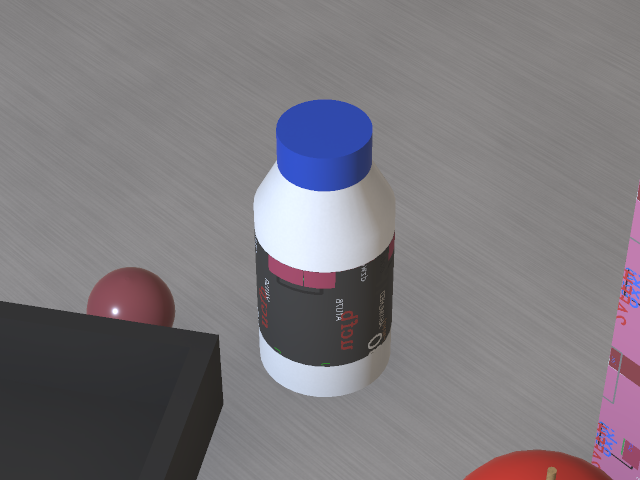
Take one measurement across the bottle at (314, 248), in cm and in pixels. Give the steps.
Physical size ≈ 4.5 cm
Edge pixels: (255, 248), (393, 248)
Size in pixels = 393 − 255 = 138 px
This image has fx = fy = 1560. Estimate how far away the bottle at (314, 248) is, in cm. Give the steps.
Depth = focal length × physical size ÷ size in pixels = 1560 × 4.5 ÷ 138 = 50.9 cm
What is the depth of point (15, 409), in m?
0.524
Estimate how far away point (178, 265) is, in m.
0.581
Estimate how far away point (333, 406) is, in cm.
52.8
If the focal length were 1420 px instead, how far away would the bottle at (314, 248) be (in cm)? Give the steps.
Depth = focal length × physical size ÷ size in pixels = 1420 × 4.5 ÷ 138 = 46.3 cm
